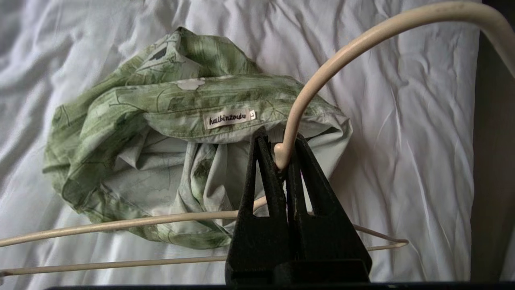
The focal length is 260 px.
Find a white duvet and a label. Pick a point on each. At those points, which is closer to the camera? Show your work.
White duvet: at (401, 91), depth: about 45.4 cm
Label: at (229, 117), depth: about 28.6 cm
Comparison: 28.6 < 45.4
Answer: label
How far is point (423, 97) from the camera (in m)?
0.47
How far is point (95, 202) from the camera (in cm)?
29.0
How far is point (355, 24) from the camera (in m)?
0.46
